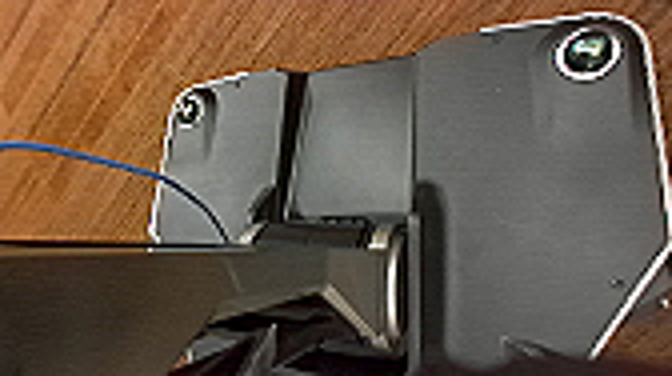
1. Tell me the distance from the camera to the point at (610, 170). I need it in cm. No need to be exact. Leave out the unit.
36
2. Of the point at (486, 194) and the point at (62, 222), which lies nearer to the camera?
point at (486, 194)
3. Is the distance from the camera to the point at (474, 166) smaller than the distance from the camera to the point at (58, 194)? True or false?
true
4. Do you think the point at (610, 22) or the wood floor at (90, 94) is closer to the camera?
point at (610, 22)
